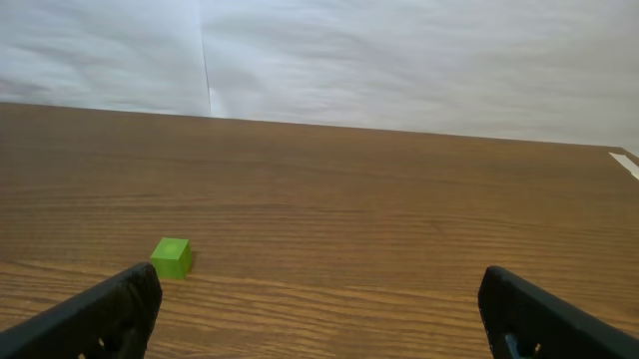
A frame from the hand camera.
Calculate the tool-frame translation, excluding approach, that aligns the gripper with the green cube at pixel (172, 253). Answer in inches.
It's 5.5 inches left and 5.1 inches down.
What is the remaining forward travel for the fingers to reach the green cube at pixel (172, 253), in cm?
About 16.1 centimetres along the axis.
